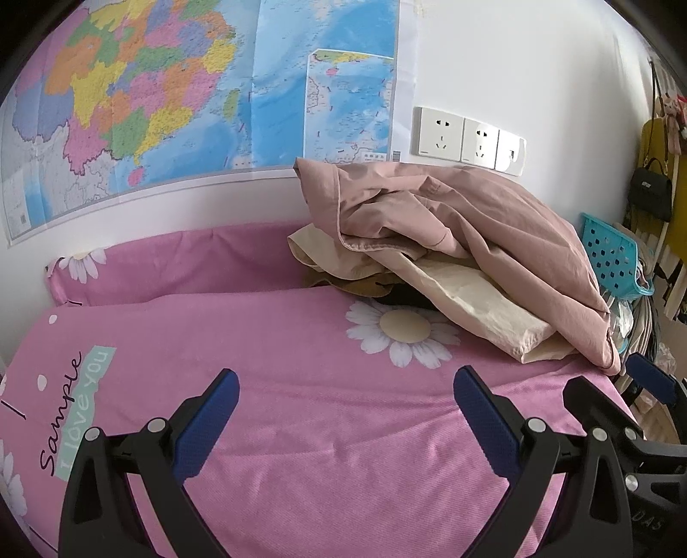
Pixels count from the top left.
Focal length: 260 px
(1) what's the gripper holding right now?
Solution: nothing, it's empty
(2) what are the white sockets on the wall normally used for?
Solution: plugging in electrical devices
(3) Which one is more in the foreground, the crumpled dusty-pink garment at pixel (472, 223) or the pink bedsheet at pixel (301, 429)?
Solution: the pink bedsheet
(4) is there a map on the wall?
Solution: yes, there is
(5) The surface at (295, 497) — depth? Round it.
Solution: about 0.16m
